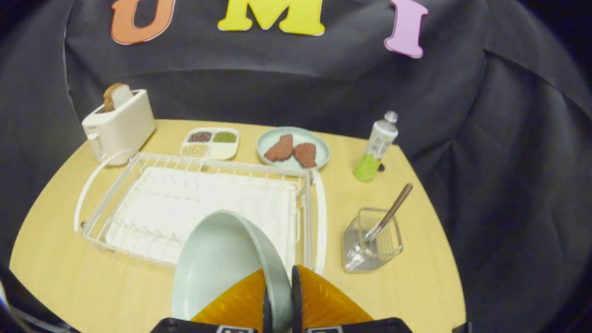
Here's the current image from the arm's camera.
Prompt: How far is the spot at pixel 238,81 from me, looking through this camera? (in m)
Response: 0.687 meters

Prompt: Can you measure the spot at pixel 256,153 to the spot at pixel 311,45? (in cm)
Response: 45.0 centimeters

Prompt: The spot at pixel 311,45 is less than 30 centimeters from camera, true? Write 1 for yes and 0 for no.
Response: 0

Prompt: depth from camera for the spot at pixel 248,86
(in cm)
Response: 70.4 centimeters

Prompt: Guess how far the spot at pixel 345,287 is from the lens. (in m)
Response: 0.322 meters

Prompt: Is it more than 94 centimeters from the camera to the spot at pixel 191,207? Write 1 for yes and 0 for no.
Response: 0

